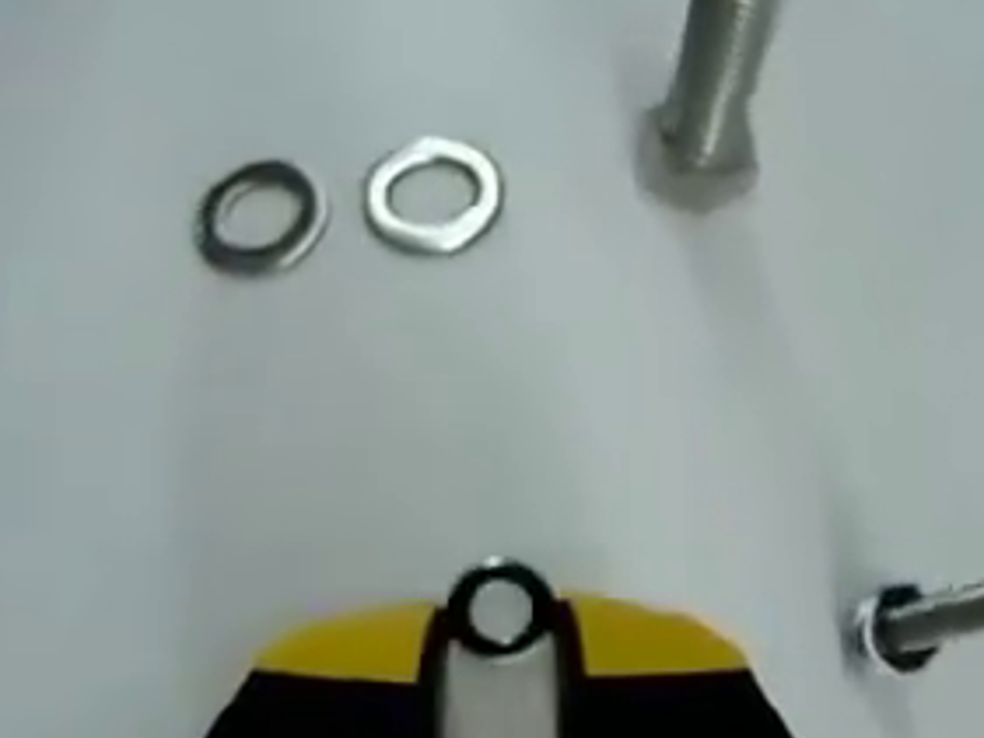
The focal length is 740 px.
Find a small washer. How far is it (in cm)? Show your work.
Position in the image: (414, 236)
Edge pixels: (365, 195), (502, 195)
Span in the image = 502 - 365 = 137 px
True span ~ 3.4 cm
Distance = focal length * true span / span in the image = 740 * 3.4 / 137 = 18.4 cm
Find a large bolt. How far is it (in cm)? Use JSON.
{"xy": [695, 159], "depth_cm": 17.2}
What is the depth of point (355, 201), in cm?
18.4
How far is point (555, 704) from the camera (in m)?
0.121
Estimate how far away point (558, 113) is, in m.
0.196
